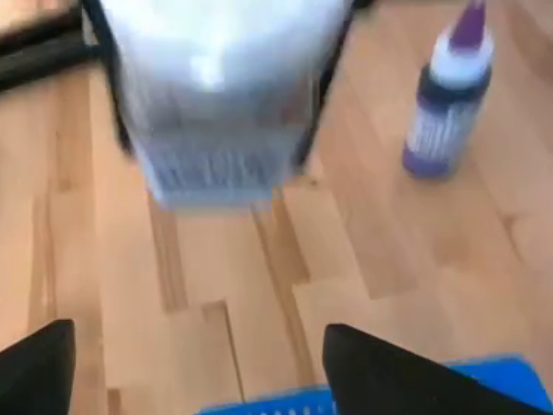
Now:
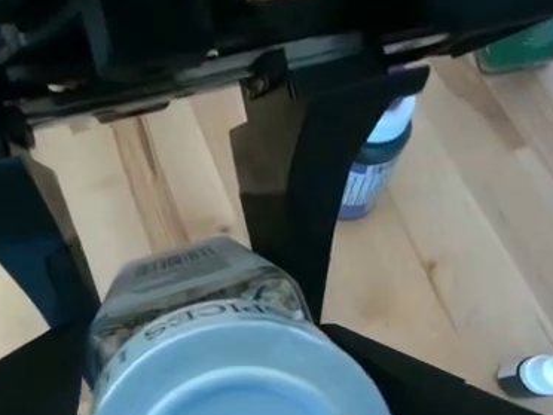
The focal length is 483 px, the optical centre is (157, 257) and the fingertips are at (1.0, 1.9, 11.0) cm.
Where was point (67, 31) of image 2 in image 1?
out of view
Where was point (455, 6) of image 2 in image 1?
out of view
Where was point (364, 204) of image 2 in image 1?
[446, 160]
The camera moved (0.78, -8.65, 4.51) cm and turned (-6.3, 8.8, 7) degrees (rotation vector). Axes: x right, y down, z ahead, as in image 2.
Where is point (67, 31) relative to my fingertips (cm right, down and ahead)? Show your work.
Match in image 1: out of view, so can't triangulate
Depth by eye ≈ 9.7 cm
Right of the camera = (x - centre x) · depth / focal length = (67 - 157) · 9.7 / 483 = -1.8 cm
Down from the camera = (y - centre y) · depth / focal length = (31 - 257) · 9.7 / 483 = -4.5 cm
From the fingertips = (right, down, depth) - fingertips = (-1.8, -4.5, 9.7) - (1.0, 1.9, 11.0) = (-2.8, -6.4, -1.3) cm
Would closing now pinch that exact spot? no
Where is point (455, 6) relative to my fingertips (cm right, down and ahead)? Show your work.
Match in image 1: out of view, so can't triangulate
Depth by eye ≈ 9.7 cm
Right of the camera = (x - centre x) · depth / focal length = (455 - 157) · 9.7 / 483 = 6.0 cm
Down from the camera = (y - centre y) · depth / focal length = (6 - 257) · 9.7 / 483 = -5.0 cm
From the fingertips = (right, down, depth) - fingertips = (6.0, -5.0, 9.7) - (1.0, 1.9, 11.0) = (5.0, -6.9, -1.3) cm
Would closing now pinch that exact spot? no
